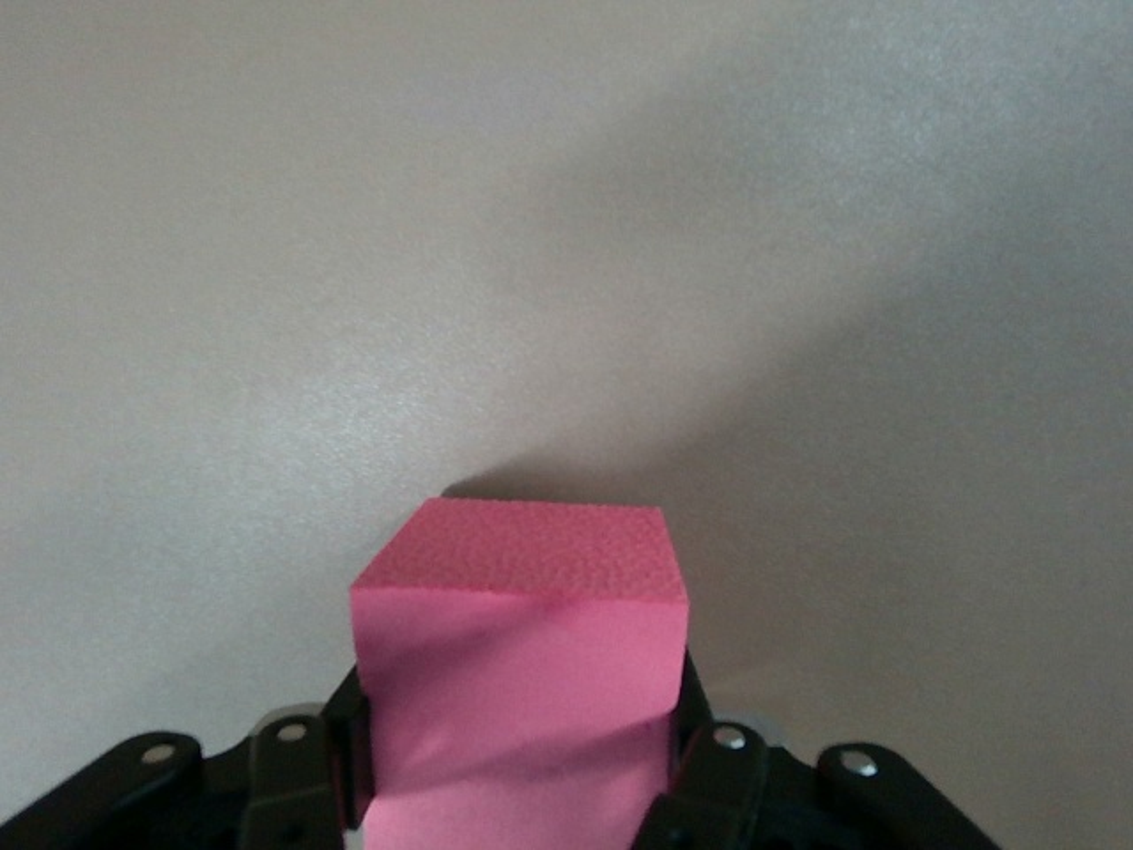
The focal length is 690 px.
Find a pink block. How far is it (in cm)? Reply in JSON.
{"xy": [521, 627], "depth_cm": 12.1}
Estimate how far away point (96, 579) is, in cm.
19.5
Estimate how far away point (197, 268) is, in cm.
17.7
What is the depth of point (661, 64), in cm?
16.2
